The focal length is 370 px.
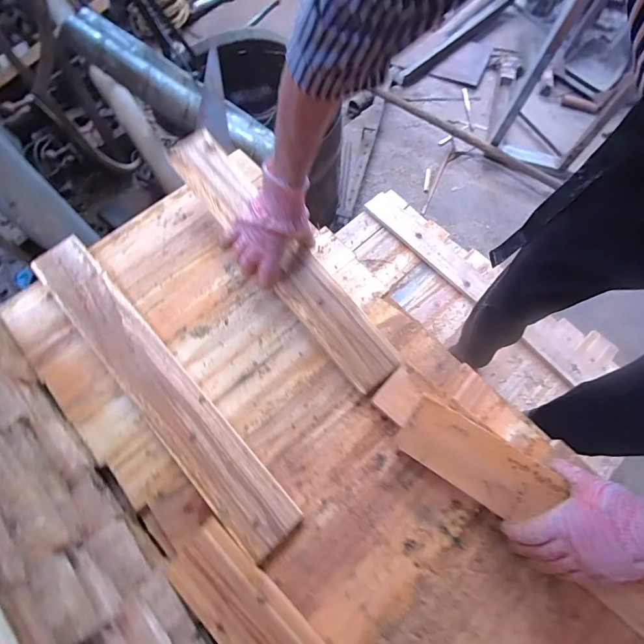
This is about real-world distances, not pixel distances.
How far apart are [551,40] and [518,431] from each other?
142.8 centimetres

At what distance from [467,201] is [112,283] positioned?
151.5cm

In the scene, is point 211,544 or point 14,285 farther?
point 14,285

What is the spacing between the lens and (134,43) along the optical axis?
1194mm

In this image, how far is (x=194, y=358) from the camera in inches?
22.66

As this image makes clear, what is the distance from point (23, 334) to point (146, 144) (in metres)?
1.50

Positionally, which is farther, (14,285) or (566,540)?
(14,285)

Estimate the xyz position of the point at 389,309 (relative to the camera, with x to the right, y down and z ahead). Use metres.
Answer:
(0.109, -0.019, 0.597)

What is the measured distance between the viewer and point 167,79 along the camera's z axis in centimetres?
120.6

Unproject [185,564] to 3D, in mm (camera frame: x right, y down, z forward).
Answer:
(-170, 301, 459)

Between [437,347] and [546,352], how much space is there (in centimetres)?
64.8

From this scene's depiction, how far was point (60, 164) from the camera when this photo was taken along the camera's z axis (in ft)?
5.71

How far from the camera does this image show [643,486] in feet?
5.26

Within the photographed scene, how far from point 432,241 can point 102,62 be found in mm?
1120

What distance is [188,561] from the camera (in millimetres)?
462

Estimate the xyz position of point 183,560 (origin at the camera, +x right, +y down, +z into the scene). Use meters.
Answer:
(-0.173, 0.298, 0.462)

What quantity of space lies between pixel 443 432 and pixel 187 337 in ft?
1.33

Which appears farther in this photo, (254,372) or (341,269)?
(341,269)

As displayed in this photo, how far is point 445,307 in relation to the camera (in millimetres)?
1087

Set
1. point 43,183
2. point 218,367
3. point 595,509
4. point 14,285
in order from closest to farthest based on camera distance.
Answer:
point 595,509
point 218,367
point 43,183
point 14,285

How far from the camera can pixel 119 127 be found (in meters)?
1.91

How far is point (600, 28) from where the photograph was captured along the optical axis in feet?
6.44

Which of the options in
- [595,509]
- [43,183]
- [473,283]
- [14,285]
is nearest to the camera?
[595,509]
